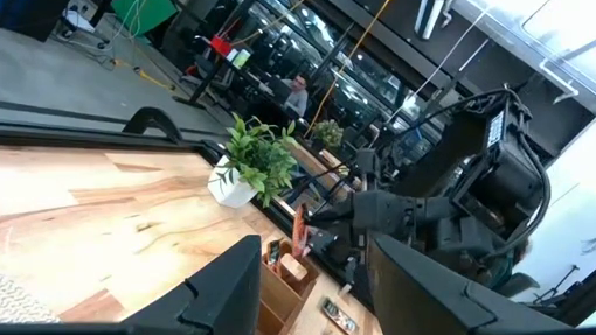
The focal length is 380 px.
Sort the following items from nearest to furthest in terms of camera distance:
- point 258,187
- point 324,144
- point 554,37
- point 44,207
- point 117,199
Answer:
point 44,207
point 117,199
point 258,187
point 324,144
point 554,37

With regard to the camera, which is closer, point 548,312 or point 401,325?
point 401,325

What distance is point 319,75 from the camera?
148.05 inches

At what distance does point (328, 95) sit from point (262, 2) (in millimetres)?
1092

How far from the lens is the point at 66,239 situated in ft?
1.090

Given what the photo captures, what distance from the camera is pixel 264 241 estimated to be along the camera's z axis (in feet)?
2.177

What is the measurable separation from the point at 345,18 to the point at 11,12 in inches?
107.85

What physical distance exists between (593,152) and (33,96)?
4441mm

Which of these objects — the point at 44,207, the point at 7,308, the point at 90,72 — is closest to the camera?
the point at 7,308

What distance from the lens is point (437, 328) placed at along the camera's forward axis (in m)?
0.067

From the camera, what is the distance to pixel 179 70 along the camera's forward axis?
3.817m

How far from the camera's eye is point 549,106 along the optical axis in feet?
11.931

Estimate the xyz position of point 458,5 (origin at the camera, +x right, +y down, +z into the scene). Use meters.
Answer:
(1.481, -1.498, 3.624)

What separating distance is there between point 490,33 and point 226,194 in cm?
376.0

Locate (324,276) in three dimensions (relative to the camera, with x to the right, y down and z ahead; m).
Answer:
(0.050, 0.207, 0.716)

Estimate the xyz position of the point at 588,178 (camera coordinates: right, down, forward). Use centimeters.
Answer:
(263.0, 9.9, 351.3)

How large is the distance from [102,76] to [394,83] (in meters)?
2.680

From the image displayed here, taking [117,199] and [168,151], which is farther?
[168,151]

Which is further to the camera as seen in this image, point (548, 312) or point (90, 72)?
point (90, 72)

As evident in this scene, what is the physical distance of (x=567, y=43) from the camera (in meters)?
3.434

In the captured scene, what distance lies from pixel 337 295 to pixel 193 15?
12.140 feet

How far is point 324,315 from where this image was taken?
0.576m

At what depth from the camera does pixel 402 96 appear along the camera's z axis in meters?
3.738
